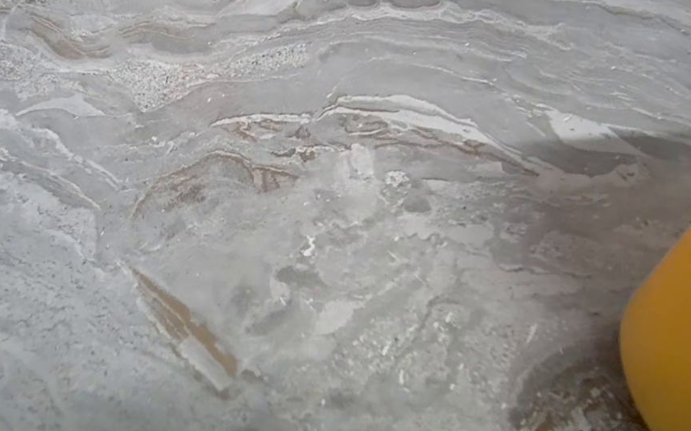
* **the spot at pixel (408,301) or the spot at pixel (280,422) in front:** the spot at pixel (280,422)
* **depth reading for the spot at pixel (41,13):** 0.25m
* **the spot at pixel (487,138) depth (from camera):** 0.25m
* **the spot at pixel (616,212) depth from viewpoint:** 0.24m
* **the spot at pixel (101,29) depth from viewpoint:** 0.25m
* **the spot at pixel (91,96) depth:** 0.22m
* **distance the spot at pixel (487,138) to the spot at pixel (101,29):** 0.18m
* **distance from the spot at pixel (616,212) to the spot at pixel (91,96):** 0.21m
